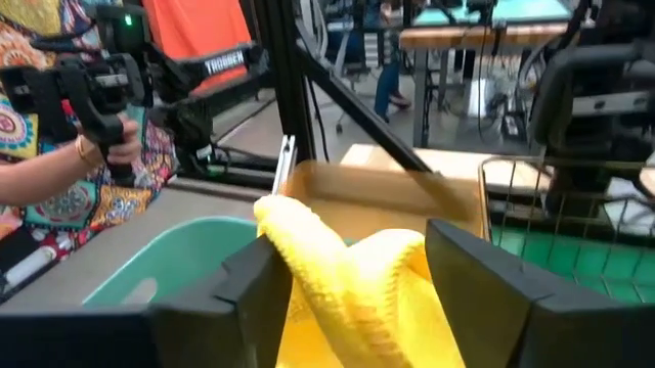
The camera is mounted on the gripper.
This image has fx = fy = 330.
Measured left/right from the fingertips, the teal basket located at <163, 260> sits 16 centimetres to the left.
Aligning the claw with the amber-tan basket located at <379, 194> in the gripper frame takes 6 centimetres to the right and 12 centimetres down.
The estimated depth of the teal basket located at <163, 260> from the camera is 31 centimetres.
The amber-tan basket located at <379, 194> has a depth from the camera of 46 centimetres.
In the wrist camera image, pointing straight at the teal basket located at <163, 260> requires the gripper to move down.
